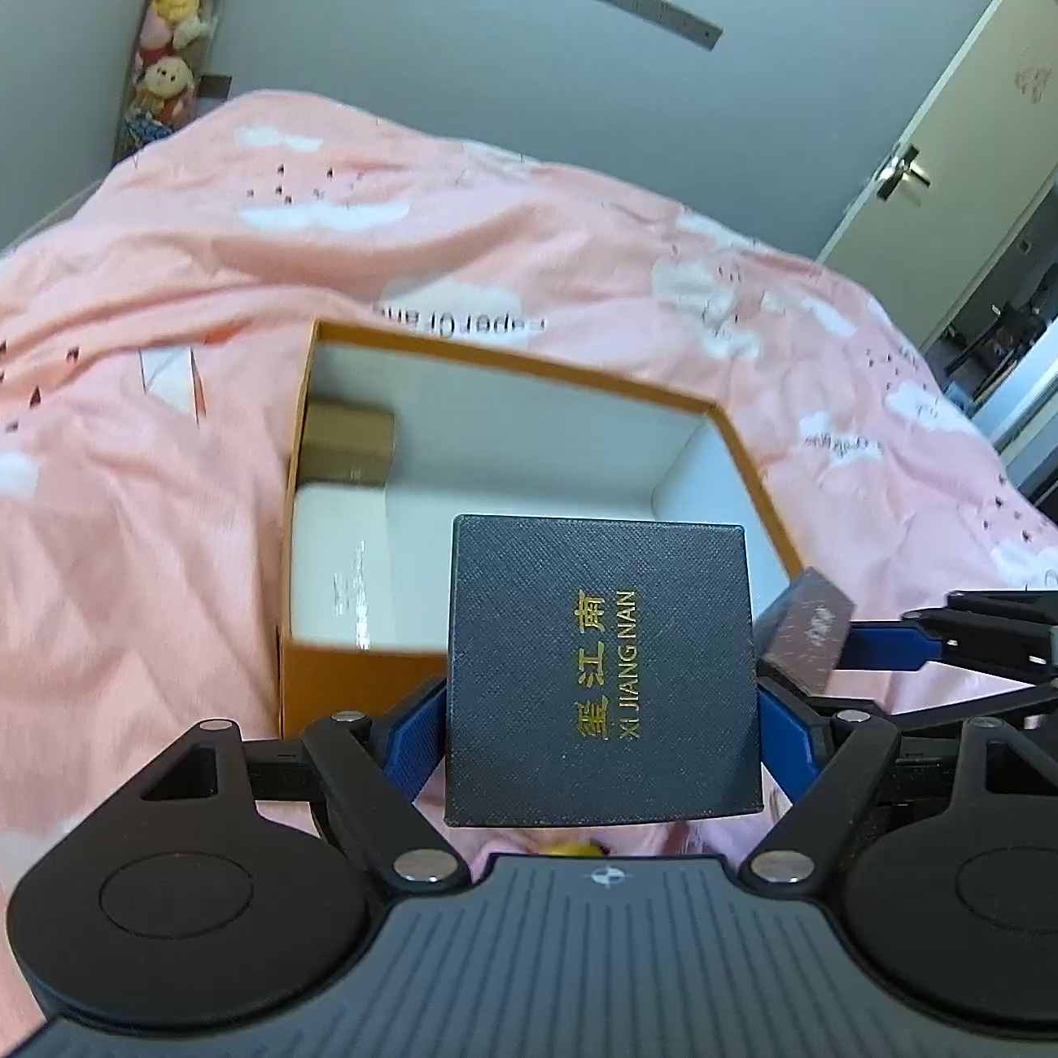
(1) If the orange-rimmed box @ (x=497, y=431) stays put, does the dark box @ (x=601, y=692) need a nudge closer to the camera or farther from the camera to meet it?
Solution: Farther.
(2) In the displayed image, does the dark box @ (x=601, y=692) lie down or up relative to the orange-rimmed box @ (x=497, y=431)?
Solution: Down.
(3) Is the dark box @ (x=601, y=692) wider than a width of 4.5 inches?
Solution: No.
